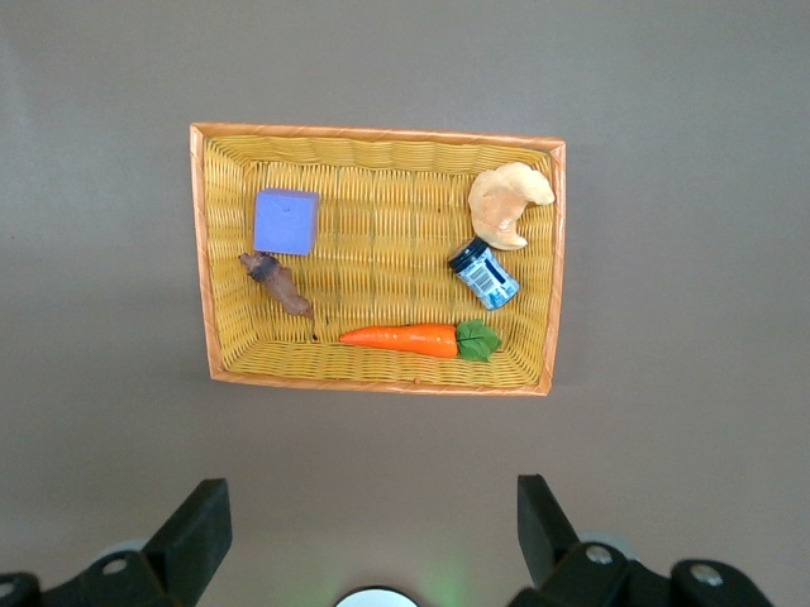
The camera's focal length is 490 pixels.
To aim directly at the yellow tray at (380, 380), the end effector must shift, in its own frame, down.
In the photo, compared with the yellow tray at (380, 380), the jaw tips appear lower.
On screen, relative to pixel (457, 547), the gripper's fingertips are higher.
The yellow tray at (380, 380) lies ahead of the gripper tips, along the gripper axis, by 15.5 inches.
